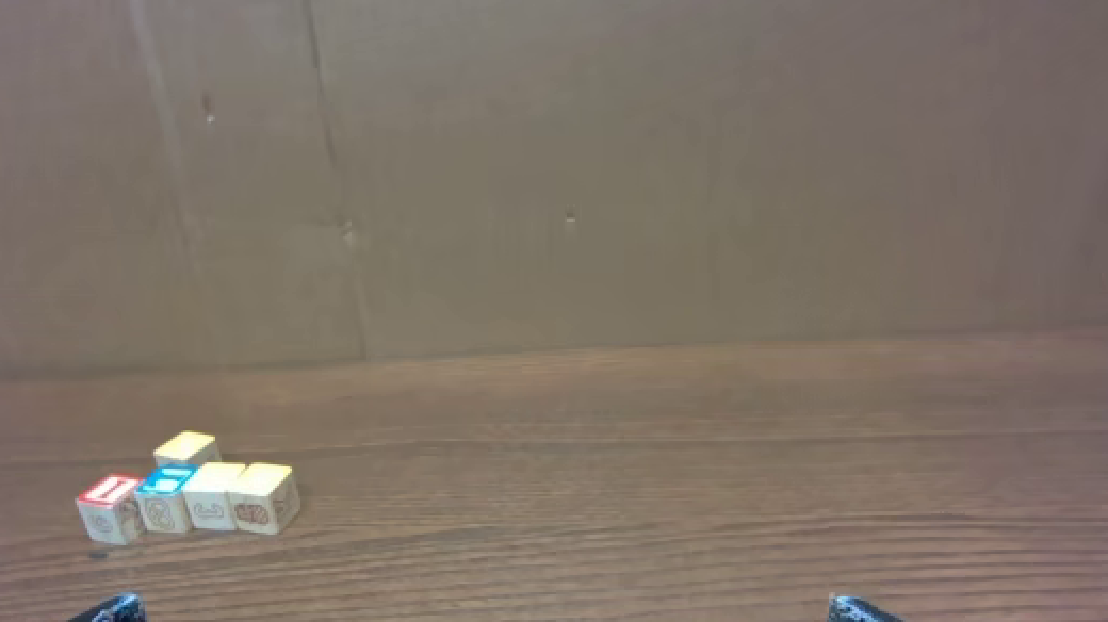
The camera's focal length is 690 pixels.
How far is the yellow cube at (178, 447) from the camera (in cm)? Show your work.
Real size ≈ 4.2 cm
Opposite edges: (153, 449), (215, 445)
Size in pixels = √((215 - 153)² + (449 - 445)²) = 62 px
Depth = focal length · real size / size in pixels = 690 · 4.2 / 62 = 46.7 cm
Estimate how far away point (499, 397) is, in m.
0.56
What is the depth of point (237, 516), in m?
0.42
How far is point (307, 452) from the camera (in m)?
0.51
